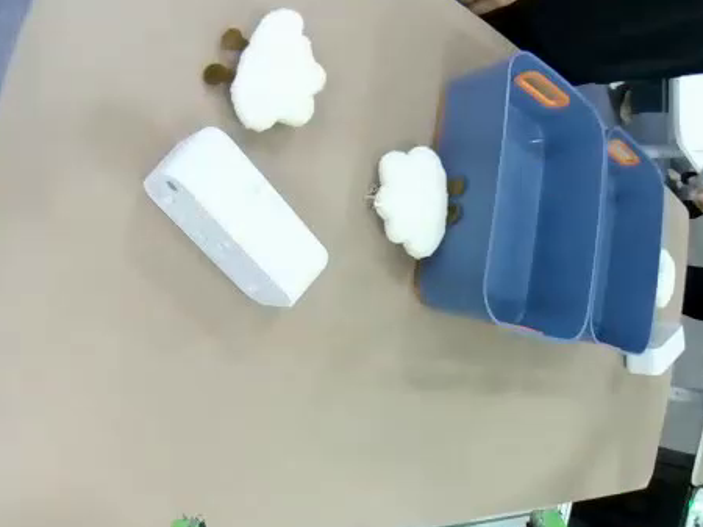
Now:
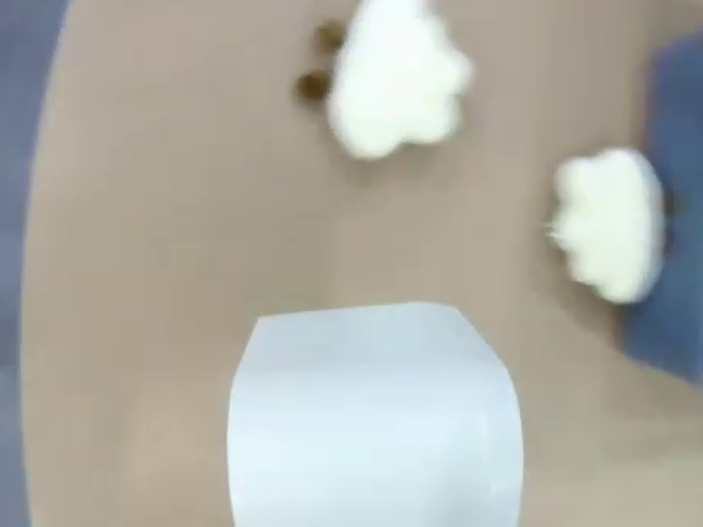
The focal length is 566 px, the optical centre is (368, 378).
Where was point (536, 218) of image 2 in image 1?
[365, 192]
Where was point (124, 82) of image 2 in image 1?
[79, 45]
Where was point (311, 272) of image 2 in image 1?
hidden
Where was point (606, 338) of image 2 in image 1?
[410, 289]
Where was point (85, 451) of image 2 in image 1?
[1, 350]
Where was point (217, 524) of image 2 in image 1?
[108, 424]
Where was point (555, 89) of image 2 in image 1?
[381, 101]
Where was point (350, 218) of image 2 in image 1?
hidden
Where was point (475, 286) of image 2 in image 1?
[315, 238]
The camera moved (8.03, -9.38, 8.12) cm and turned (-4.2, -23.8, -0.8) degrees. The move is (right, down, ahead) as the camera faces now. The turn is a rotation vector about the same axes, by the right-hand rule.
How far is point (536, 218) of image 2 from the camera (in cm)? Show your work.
Same point in image 1: (365, 192)
Lens distortion: too large to triangulate
Depth by eye ≈ 36.2 cm
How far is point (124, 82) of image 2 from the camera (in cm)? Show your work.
Same point in image 1: (79, 45)
Lens distortion: too large to triangulate
Depth by eye ≈ 27.5 cm
